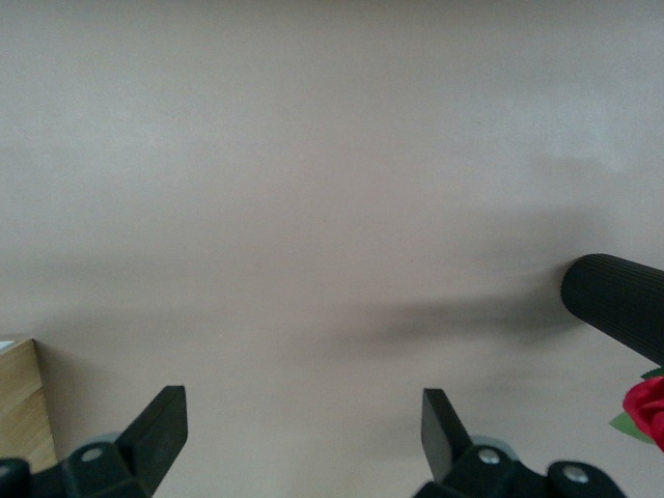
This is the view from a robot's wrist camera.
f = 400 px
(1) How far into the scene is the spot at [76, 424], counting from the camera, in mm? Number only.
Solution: 599
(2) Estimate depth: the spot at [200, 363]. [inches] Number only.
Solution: 22.8
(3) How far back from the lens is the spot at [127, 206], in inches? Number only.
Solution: 21.1
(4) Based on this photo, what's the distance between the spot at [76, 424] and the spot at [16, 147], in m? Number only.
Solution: 0.405
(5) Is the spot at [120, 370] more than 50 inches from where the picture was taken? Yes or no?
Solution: no
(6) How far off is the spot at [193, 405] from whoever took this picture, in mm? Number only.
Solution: 593
